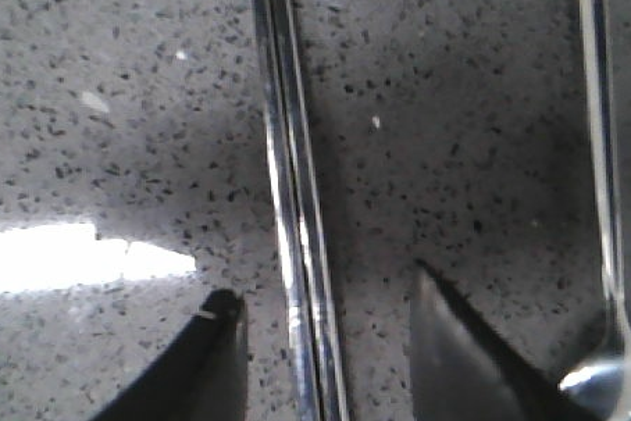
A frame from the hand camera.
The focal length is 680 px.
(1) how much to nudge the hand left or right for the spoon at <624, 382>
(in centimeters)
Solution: It comes to 7.6 centimeters right.
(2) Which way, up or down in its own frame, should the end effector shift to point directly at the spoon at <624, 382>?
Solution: It's down.
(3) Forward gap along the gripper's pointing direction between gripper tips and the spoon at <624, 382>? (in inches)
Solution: Approx. 1.9 inches.
